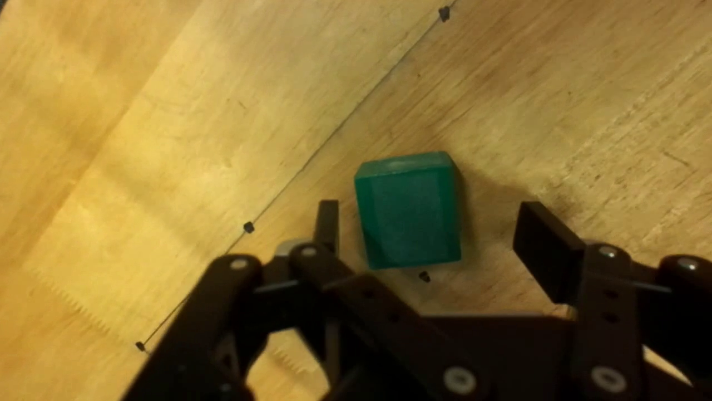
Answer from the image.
how wide would u say the green cube near (411, 214) is
I need it in mm. Tell me briefly. Answer: 36 millimeters wide.
If I'm looking through this camera, how far away is the green cube near (411, 214) in mm? Tell me briefly. Answer: Approximately 146 millimeters.
